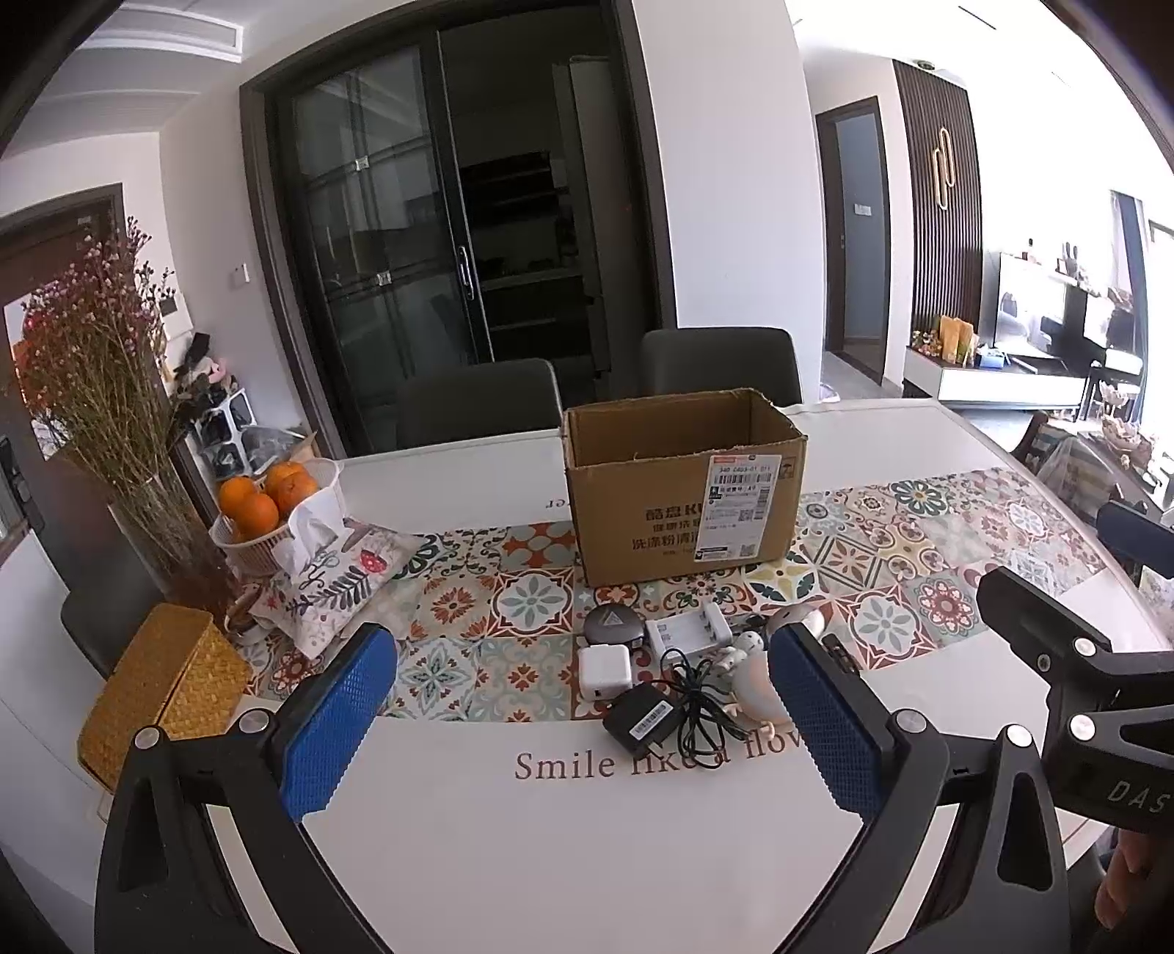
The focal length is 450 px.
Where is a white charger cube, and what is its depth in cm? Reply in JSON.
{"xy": [605, 667], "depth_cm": 37.6}
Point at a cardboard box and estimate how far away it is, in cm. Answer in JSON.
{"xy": [679, 485], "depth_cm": 42.2}
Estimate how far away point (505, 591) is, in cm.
50.7
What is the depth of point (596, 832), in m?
0.274
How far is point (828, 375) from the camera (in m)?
2.974
